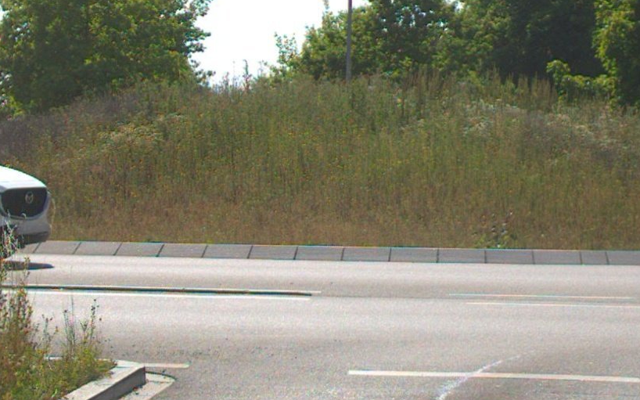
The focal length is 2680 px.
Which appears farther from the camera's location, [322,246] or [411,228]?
[411,228]

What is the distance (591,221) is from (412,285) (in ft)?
37.8

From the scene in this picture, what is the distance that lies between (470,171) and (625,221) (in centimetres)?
284

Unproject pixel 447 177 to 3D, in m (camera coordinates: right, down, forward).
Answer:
(1.72, -0.31, 36.40)

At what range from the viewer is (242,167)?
3835 cm

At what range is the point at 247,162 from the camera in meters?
38.5

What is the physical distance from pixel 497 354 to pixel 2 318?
173 inches

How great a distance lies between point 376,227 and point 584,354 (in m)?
17.3

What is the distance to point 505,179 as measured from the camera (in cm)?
3627

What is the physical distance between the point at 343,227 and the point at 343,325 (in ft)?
50.9

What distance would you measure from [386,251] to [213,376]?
1464 centimetres

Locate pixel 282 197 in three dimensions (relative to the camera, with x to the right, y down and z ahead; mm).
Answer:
(-498, -30, 36152)

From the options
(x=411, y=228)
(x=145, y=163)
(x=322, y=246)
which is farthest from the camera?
(x=145, y=163)

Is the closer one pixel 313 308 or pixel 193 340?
pixel 193 340

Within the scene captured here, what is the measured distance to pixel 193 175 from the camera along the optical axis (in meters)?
38.5

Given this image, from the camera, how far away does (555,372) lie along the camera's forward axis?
15.3 meters

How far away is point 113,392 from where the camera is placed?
42.9 feet

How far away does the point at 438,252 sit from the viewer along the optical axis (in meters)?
29.0

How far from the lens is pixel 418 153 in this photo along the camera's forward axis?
37344 mm

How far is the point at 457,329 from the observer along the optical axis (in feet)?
60.8

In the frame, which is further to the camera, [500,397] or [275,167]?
[275,167]

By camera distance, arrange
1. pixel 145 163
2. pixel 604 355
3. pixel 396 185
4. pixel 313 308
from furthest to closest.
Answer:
pixel 145 163 → pixel 396 185 → pixel 313 308 → pixel 604 355

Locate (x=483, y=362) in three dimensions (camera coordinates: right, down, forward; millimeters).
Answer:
(955, 946, 15700)
